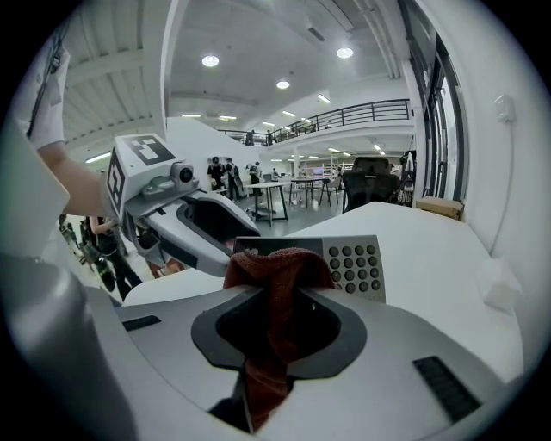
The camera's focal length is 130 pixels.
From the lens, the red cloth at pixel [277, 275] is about 0.095 m away.
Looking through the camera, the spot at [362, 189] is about 1.149 m away.
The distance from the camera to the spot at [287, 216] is 3.032 m.
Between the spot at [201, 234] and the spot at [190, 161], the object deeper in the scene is the spot at [190, 161].
